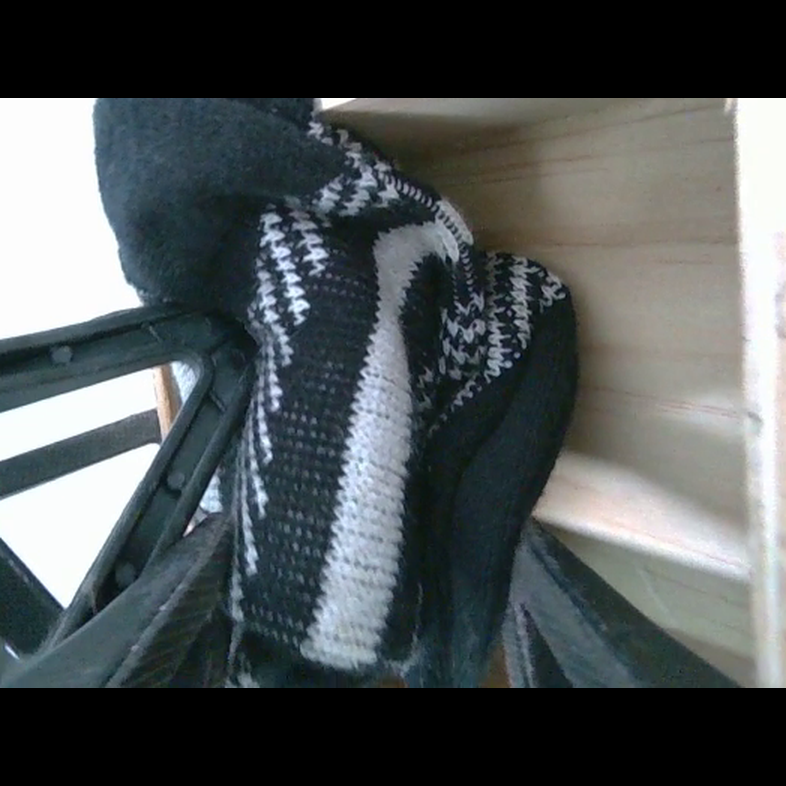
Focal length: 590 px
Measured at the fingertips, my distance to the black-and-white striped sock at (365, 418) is 0.025 m.
